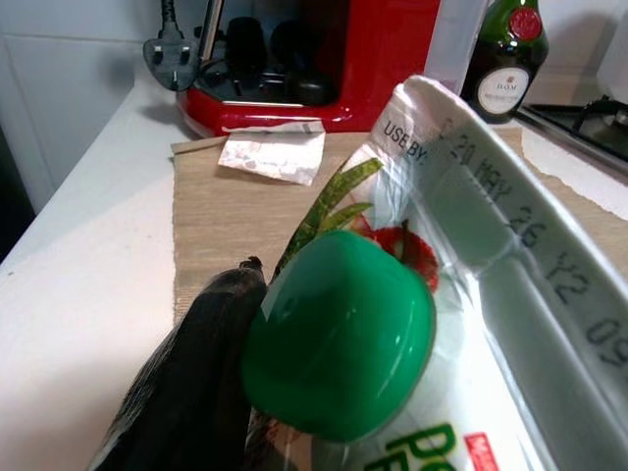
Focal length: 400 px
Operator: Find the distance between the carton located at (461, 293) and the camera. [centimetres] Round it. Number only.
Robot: 7
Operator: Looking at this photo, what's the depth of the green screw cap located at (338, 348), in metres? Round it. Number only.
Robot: 0.06
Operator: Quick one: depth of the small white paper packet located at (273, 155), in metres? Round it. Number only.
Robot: 0.30
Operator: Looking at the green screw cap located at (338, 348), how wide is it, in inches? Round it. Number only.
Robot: 1
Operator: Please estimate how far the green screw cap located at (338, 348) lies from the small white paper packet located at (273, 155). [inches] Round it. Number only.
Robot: 10
